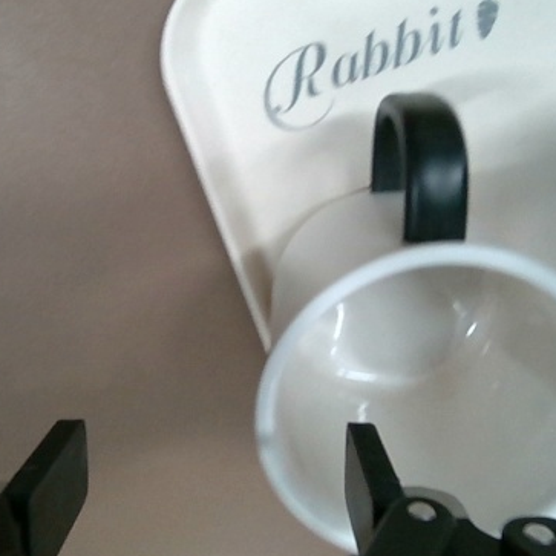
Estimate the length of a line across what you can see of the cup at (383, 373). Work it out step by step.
Physical size ≈ 8.6 cm
Edge pixels: (262, 463), (536, 262)
Apparent size = √((536 − 262)² + (463 − 262)²) = 340 px
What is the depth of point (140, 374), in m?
0.254
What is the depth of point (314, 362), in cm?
23.8
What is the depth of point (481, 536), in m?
0.112
